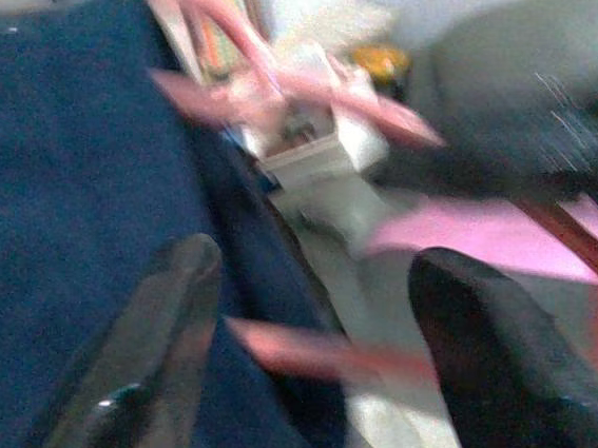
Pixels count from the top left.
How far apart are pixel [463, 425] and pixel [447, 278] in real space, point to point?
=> 2.7cm
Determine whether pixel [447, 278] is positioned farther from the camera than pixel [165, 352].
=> yes
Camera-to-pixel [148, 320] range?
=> 6.5cm
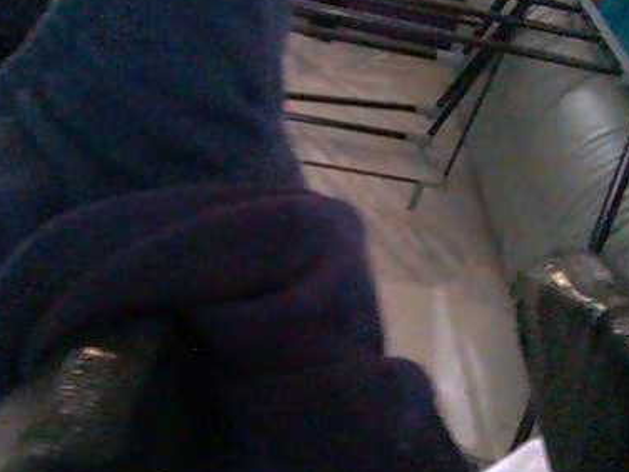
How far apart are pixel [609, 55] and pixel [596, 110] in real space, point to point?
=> 11.0cm
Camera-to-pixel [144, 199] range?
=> 8.3cm
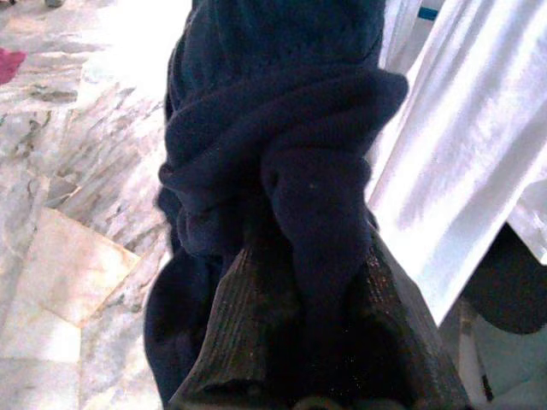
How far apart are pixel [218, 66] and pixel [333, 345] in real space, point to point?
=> 6.5cm
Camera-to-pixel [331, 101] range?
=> 6.7cm
